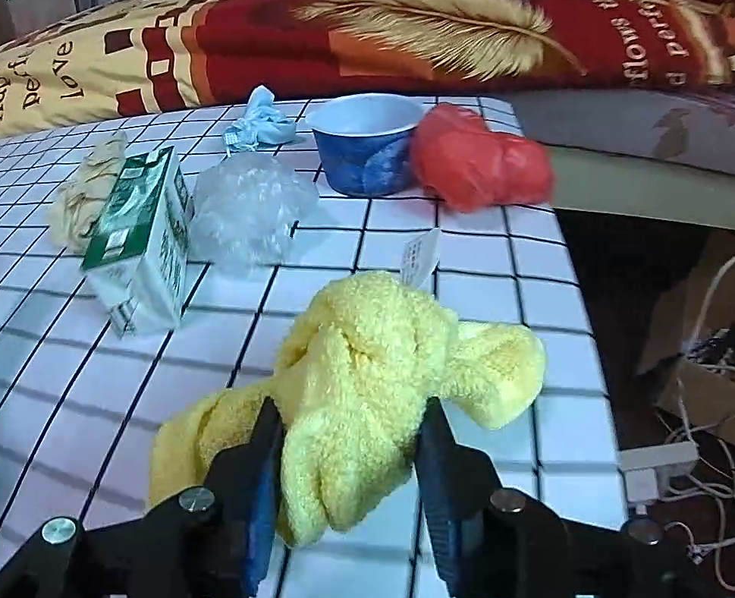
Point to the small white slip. (x=419, y=256)
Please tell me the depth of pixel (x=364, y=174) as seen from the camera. approximately 0.306 m
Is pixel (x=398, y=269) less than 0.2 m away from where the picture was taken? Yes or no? no
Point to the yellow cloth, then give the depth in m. (x=366, y=376), 0.099 m
